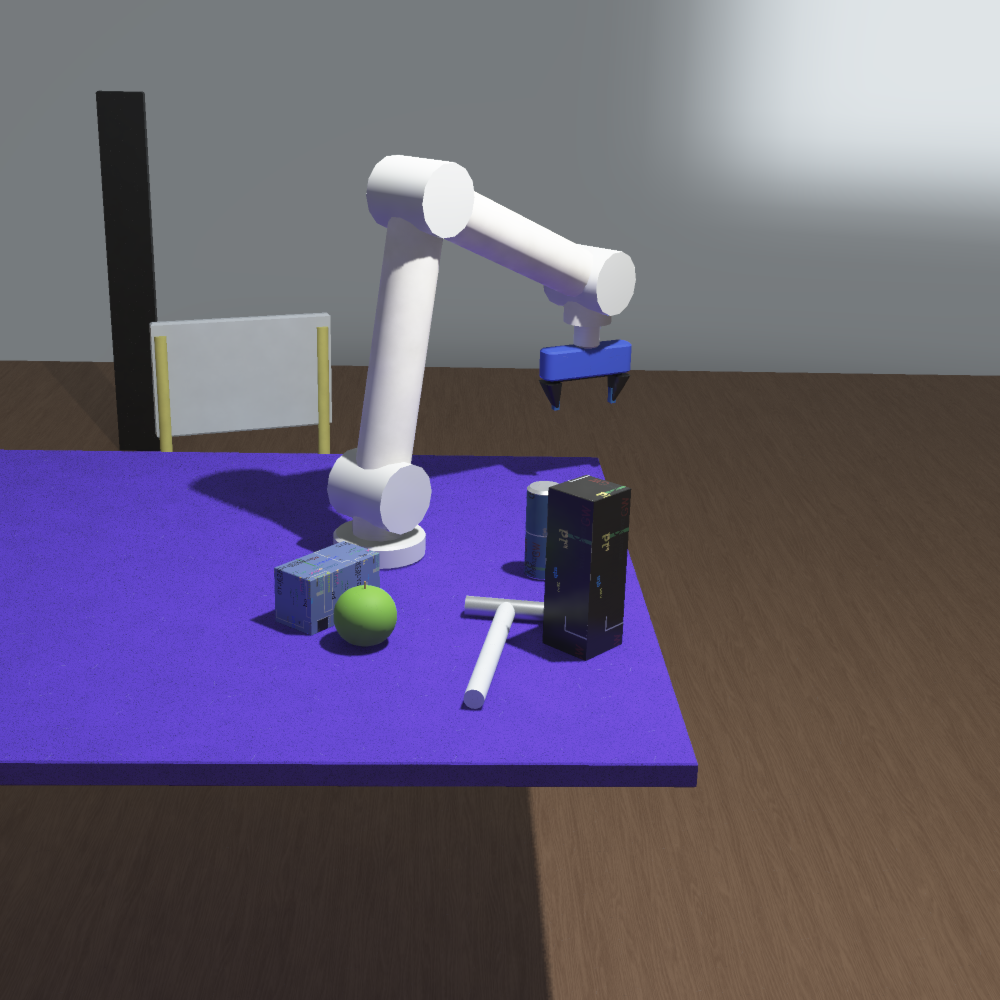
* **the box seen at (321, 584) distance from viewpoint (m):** 1.82
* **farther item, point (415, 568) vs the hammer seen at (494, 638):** point (415, 568)
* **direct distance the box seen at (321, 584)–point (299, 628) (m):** 0.07
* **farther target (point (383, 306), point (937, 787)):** point (937, 787)
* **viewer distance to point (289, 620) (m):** 1.85
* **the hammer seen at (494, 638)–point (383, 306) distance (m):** 0.51
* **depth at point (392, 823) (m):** 2.88
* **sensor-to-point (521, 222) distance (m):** 2.11
